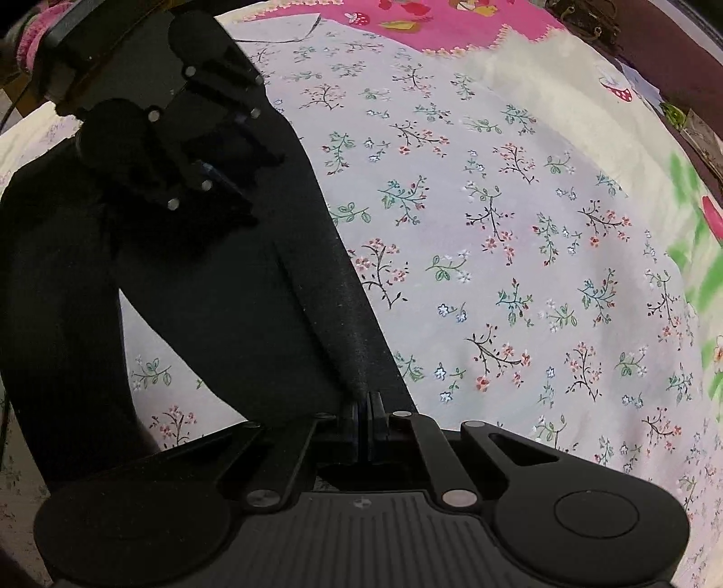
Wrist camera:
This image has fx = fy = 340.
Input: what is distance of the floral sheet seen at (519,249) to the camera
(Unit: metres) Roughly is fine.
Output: 0.27 metres
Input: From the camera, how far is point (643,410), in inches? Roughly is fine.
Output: 9 inches
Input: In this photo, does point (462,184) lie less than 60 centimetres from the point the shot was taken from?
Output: yep
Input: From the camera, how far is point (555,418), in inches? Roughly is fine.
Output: 9 inches
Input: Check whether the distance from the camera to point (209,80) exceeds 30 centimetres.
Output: nope
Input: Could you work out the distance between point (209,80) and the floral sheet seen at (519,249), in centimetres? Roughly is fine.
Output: 28 centimetres
